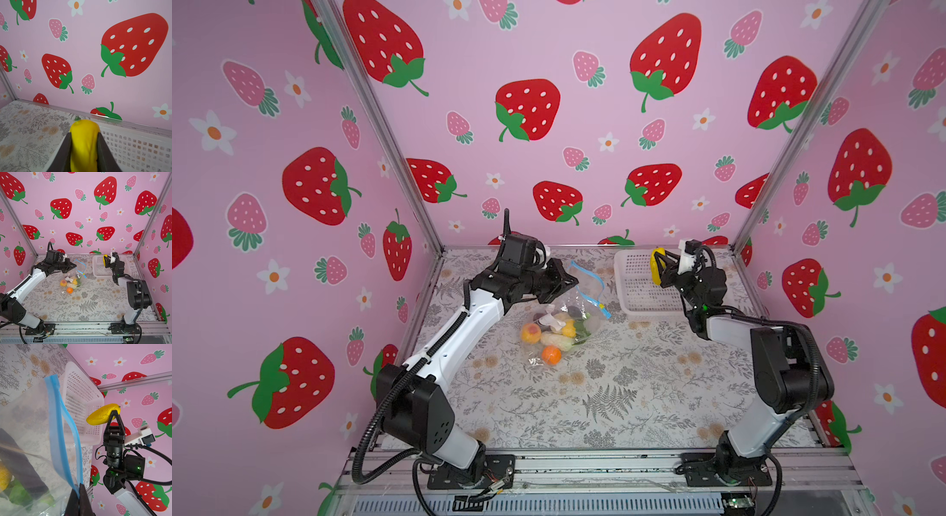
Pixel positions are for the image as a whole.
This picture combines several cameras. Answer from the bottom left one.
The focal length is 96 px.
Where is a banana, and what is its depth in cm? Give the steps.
Position in the image: (98, 416)
Edges: (89, 424), (118, 405)
Size in the image = √((118 - 89)² + (424 - 405)²) = 35 px
Real size ≈ 11.4 cm
Distance = focal length · real size / size in the image = 96 · 11.4 / 35 = 31.3 cm
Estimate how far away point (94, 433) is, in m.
0.59
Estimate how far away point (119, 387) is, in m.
0.70
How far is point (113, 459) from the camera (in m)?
0.35
